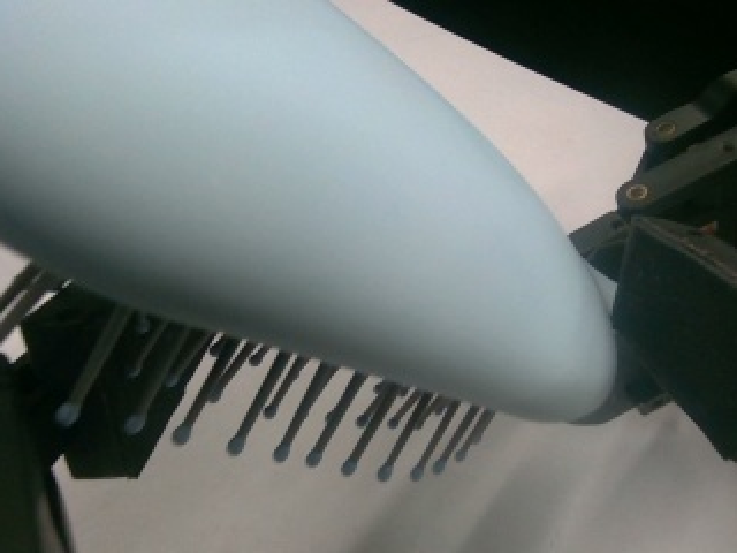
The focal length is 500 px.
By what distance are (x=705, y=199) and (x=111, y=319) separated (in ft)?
0.436

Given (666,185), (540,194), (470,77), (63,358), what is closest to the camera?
(63,358)

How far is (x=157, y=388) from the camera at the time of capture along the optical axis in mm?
79

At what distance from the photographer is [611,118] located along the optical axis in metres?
0.433

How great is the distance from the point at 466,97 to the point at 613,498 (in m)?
0.307

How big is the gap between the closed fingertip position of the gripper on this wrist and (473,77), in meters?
0.359

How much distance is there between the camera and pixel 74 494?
0.436 feet

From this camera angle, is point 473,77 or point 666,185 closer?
point 666,185

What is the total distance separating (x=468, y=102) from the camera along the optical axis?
37.8cm

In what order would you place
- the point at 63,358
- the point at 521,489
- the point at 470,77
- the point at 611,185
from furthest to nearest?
the point at 470,77
the point at 611,185
the point at 521,489
the point at 63,358

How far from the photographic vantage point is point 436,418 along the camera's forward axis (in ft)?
0.568

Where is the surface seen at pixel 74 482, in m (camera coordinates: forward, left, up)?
(0.135, 0.077, -0.055)

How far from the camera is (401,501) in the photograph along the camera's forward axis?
0.148 meters

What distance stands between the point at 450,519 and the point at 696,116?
0.431 feet

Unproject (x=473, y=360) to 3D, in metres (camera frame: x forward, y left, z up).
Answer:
(0.073, -0.016, -0.012)

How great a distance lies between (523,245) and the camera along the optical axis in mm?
80

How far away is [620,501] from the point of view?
163 millimetres

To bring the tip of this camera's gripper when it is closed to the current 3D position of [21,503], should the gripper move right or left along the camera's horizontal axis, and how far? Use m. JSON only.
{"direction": "left", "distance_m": 0.045}

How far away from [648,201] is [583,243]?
0.019m

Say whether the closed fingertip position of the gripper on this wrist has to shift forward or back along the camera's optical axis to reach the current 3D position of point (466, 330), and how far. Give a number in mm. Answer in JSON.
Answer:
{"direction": "back", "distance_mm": 36}

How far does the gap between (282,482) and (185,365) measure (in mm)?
73

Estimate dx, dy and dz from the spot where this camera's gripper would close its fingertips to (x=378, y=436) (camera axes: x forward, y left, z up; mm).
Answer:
(55, 6, -57)

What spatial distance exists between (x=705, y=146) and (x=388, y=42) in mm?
356

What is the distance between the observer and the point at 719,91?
123 millimetres

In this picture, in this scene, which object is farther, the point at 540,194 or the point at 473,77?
the point at 473,77

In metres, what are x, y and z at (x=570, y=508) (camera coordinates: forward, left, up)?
(0.158, -0.065, -0.075)

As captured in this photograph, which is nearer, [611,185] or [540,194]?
[540,194]
